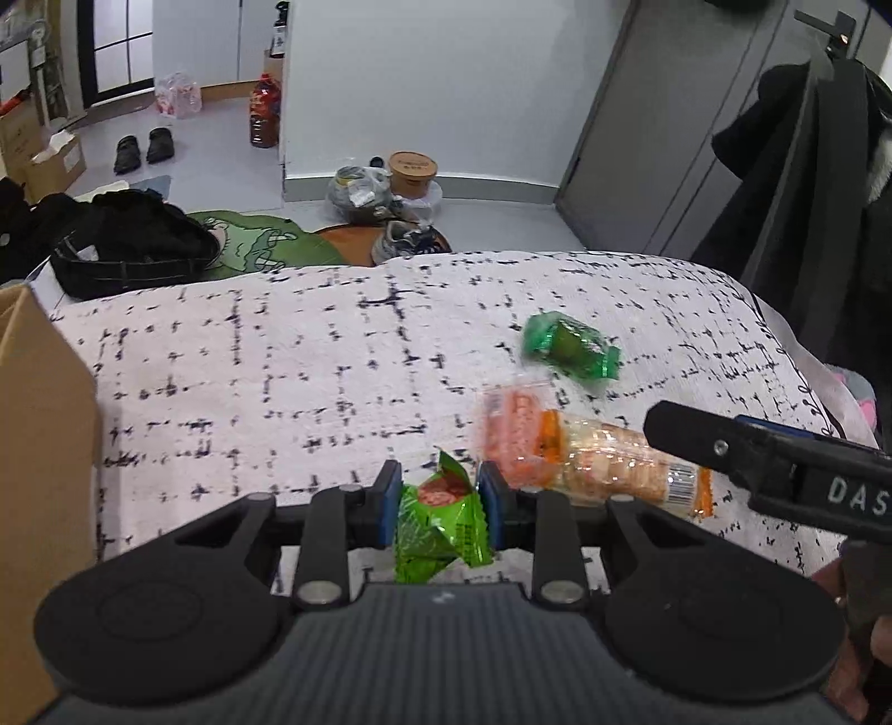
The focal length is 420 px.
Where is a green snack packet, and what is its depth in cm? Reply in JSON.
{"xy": [556, 338], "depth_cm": 23.4}
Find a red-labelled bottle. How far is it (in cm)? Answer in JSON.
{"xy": [267, 94], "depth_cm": 111.6}
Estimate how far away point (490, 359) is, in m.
0.248
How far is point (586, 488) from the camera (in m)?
0.185
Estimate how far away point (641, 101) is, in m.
0.901
